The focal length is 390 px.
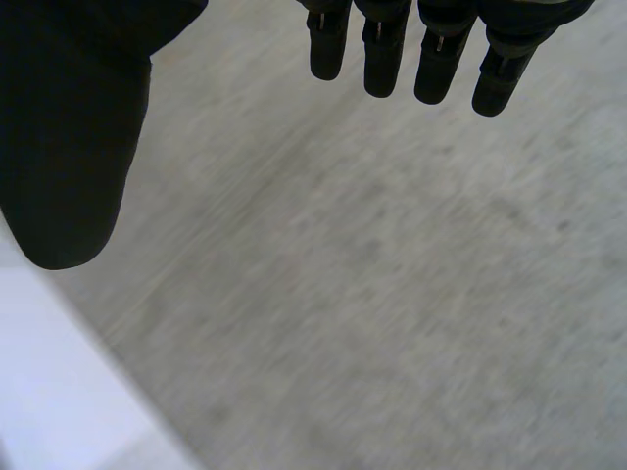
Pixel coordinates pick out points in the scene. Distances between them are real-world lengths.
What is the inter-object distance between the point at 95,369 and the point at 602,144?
0.789 m

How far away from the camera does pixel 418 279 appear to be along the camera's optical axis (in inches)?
20.85

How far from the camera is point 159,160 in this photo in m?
0.611

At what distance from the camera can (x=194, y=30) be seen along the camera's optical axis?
2.085ft

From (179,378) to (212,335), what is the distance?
0.078 meters

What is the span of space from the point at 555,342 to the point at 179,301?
519 mm

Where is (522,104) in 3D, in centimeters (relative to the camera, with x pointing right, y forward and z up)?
(30.2, 54.5, 18.2)

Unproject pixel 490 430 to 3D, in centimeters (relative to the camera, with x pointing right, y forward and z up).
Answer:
(23.1, 49.0, -25.5)

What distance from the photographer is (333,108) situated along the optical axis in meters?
0.583

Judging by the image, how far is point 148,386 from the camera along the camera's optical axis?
561 mm

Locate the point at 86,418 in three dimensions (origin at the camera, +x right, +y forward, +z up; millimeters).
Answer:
(-284, 485, -237)

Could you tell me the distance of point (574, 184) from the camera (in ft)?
1.703

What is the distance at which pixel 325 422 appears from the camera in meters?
0.520

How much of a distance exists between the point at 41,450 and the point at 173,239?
0.974 feet

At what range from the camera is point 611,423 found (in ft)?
1.549

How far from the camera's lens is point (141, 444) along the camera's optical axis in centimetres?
52.4

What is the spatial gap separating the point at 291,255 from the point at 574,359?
394 mm

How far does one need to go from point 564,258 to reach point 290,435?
0.438m
